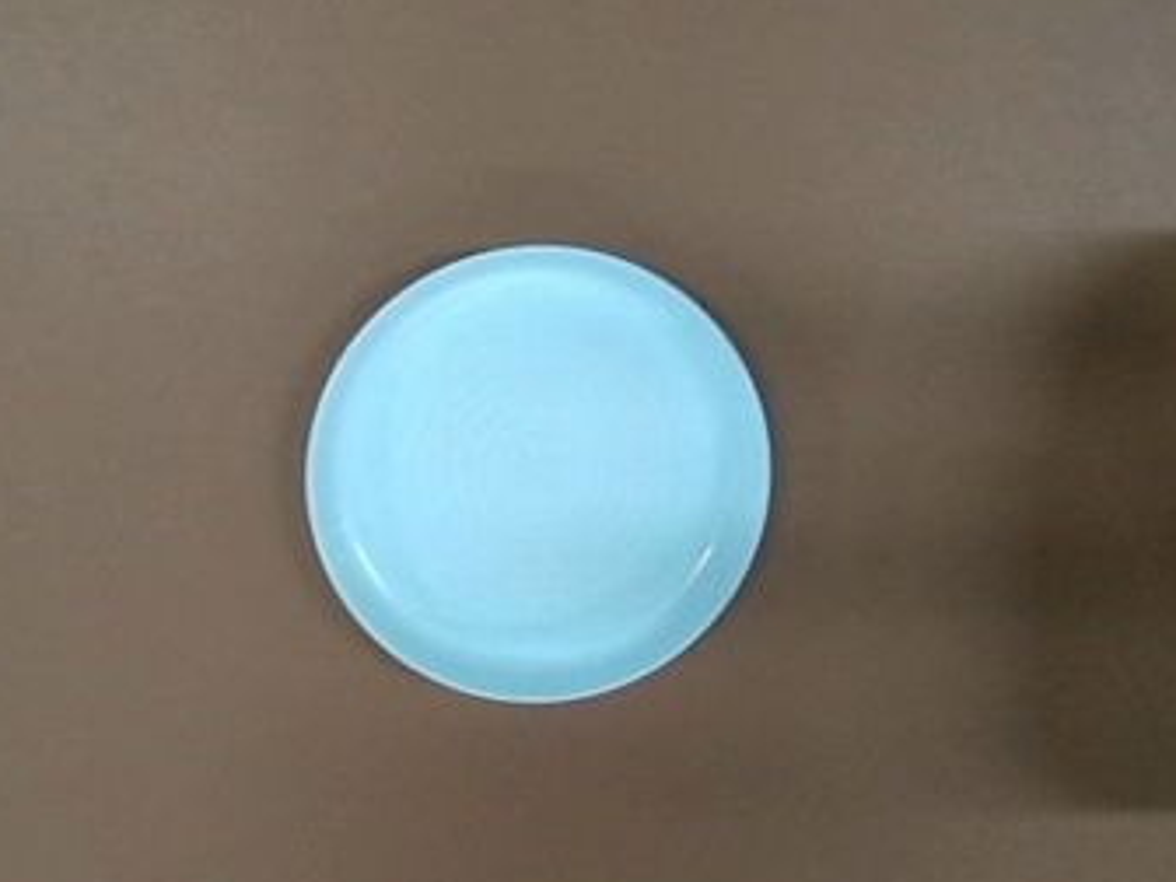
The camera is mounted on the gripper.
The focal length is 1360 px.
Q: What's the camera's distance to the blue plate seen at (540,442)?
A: about 55.7 cm
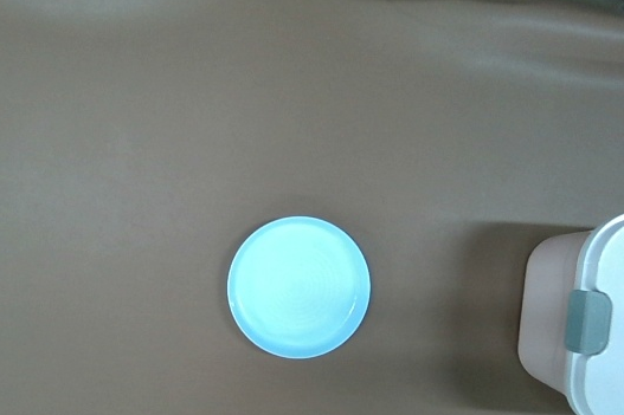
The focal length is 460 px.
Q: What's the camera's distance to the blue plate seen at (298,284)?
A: about 61.3 cm
